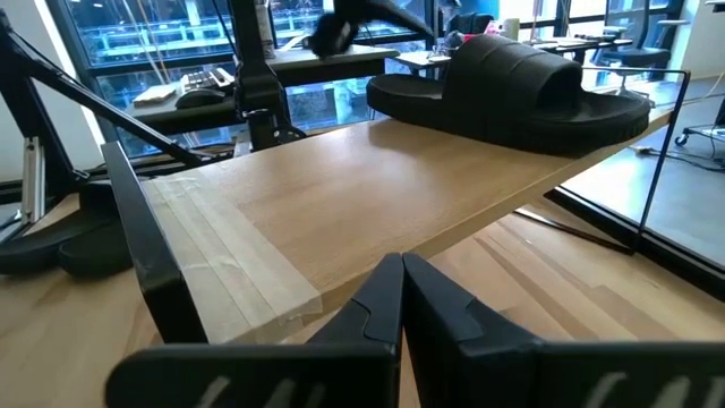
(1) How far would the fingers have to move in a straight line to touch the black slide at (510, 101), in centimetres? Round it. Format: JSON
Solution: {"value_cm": 20}
